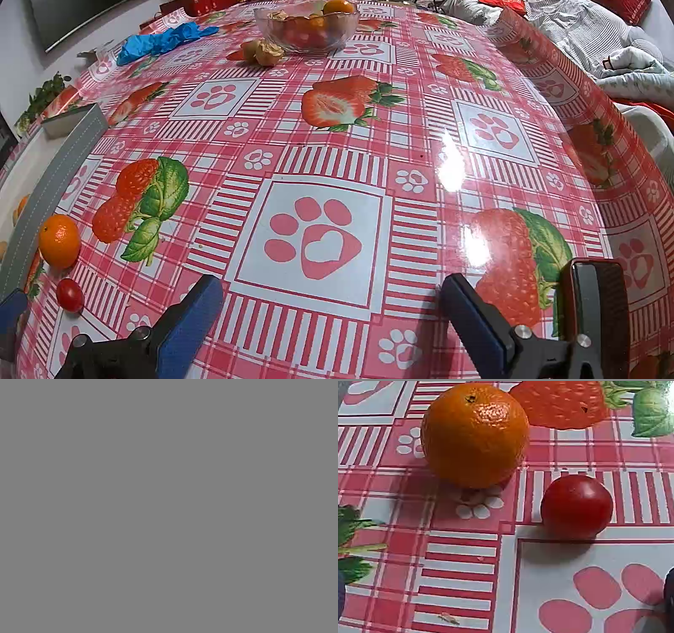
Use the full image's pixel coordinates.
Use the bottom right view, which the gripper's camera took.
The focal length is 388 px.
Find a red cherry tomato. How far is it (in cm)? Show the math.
Location: (575, 506)
Opposite edges: (540, 507), (614, 507)
Span in pixels = 614 - 540 = 74 px
Real span: about 2.4 cm
Depth = focal length * real span / span in pixels = 388 * 2.4 / 74 = 12.6 cm
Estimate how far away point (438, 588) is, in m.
0.120
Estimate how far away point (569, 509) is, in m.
0.119
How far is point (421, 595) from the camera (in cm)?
11.9
